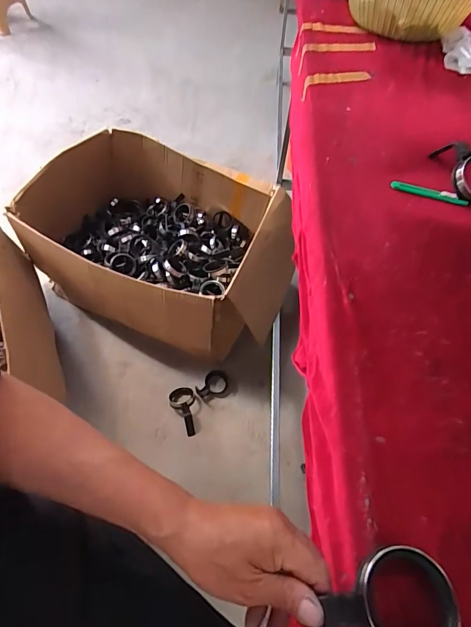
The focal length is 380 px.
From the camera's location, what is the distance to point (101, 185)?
4.254 ft

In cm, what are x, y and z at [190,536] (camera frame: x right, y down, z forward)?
(-3.8, 18.9, 33.0)

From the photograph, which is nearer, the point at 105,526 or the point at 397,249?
the point at 105,526

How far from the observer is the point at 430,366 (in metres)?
0.426

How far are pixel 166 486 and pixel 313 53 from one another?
943 mm

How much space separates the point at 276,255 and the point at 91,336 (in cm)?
62.3

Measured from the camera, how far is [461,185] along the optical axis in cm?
57.0

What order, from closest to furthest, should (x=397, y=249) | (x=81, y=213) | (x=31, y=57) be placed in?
(x=397, y=249) < (x=81, y=213) < (x=31, y=57)

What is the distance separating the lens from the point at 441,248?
52.5cm

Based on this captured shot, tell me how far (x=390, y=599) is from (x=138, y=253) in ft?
3.283

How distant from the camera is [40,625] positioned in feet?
1.175

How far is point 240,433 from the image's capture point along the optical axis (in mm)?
1052

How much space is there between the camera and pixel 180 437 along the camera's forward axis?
106.0 cm

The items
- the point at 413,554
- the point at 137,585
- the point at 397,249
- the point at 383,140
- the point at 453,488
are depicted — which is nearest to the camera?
the point at 413,554

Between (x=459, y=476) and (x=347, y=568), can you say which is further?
(x=459, y=476)

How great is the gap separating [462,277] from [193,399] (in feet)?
2.555

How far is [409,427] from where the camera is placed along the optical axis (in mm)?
390

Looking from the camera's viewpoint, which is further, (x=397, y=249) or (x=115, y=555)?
(x=397, y=249)

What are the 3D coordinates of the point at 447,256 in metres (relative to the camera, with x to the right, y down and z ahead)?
(0.295, -0.081, 0.517)

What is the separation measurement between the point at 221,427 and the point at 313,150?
0.756m

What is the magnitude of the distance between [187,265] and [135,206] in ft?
1.396

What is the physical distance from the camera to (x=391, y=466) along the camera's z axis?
0.371 meters

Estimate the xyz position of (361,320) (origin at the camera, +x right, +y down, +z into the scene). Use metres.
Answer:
(0.154, 0.007, 0.456)
